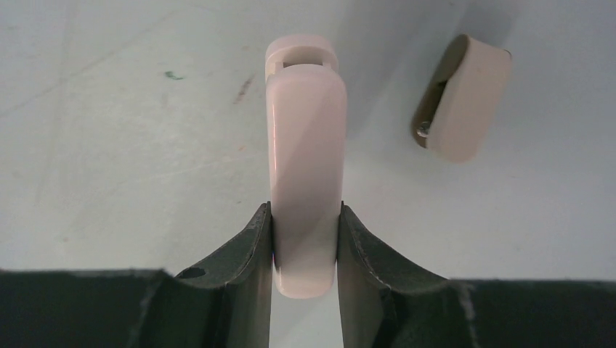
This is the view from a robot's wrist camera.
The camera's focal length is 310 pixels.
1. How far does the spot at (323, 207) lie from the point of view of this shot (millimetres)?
121 millimetres.
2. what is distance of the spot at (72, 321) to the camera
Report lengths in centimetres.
3.1 centimetres.
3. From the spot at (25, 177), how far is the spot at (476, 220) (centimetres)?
34.5 centimetres.
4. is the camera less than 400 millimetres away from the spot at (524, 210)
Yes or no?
Yes.
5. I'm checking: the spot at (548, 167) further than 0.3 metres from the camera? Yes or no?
No.
